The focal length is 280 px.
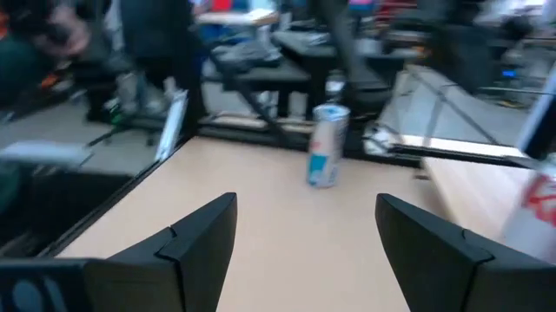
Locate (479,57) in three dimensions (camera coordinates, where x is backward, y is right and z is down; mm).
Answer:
(-333, 236, -120)

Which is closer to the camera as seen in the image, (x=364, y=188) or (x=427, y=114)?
(x=364, y=188)

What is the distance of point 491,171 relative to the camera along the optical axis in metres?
0.51

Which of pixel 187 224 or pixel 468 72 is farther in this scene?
pixel 468 72

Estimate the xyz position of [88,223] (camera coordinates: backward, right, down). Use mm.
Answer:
(-404, -281, 95)

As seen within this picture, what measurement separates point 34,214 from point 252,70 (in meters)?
0.77

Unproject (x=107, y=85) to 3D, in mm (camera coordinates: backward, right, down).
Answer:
(-692, -433, -179)

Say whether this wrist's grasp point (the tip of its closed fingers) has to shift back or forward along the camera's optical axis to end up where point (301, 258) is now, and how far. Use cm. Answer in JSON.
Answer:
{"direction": "forward", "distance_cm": 26.3}

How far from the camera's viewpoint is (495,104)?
4.08 m

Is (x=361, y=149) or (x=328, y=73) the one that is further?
(x=328, y=73)

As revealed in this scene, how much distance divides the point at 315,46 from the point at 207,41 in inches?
23.19

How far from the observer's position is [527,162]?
1.907ft

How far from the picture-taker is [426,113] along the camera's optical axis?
3459 mm

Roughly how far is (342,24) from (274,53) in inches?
24.12

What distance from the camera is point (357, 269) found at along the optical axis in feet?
1.19

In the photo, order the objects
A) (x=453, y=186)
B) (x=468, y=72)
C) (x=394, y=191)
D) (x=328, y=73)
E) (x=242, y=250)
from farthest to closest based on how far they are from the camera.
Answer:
(x=328, y=73)
(x=394, y=191)
(x=453, y=186)
(x=242, y=250)
(x=468, y=72)

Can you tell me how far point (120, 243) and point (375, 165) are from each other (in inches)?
19.11

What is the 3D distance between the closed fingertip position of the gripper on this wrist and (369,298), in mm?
277

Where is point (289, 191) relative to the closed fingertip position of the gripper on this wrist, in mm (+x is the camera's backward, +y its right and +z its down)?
(-394, 3, 43)

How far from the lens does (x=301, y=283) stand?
33.9cm

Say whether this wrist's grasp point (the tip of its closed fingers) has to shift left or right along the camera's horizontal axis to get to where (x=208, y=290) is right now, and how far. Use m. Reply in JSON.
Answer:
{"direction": "left", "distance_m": 0.031}

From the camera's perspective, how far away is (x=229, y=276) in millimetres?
342

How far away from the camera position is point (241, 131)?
0.68 m

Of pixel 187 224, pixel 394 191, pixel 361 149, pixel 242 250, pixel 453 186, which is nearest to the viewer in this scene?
pixel 187 224

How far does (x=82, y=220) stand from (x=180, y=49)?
0.37 m

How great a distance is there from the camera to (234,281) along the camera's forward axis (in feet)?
1.10

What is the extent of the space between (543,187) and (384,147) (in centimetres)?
35.1
